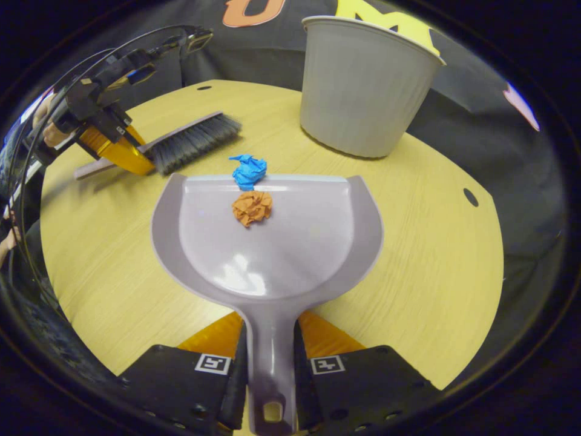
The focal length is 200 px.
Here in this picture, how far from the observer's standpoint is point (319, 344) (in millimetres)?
87

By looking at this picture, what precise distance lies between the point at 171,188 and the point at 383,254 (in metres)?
0.23

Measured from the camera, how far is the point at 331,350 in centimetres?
8.0

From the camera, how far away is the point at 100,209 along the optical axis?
0.19 metres

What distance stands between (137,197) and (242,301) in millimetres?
208

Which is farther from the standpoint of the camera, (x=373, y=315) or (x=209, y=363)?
(x=373, y=315)

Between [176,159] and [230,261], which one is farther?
[176,159]

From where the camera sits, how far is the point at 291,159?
25.6 cm

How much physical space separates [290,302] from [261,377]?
0.233 ft

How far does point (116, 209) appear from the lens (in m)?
0.19

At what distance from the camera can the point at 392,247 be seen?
18.9 cm

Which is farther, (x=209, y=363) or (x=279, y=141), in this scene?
(x=279, y=141)

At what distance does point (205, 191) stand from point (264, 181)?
6.3cm

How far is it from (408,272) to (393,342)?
0.08 metres

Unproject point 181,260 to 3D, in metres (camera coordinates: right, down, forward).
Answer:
(-0.091, 0.039, 0.146)

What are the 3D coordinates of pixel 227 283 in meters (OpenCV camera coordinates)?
(-0.051, 0.061, 0.150)

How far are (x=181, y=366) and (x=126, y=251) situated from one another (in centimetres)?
17.7

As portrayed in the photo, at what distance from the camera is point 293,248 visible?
0.574 feet

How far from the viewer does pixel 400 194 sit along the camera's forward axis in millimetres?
237

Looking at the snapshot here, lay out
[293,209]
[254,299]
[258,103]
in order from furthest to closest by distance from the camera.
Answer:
[258,103] > [293,209] > [254,299]

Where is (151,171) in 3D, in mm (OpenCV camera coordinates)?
(-198, -84, 233)

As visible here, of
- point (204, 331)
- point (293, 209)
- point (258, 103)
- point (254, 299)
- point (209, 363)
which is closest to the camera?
point (209, 363)

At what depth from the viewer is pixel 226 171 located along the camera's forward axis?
0.24 m
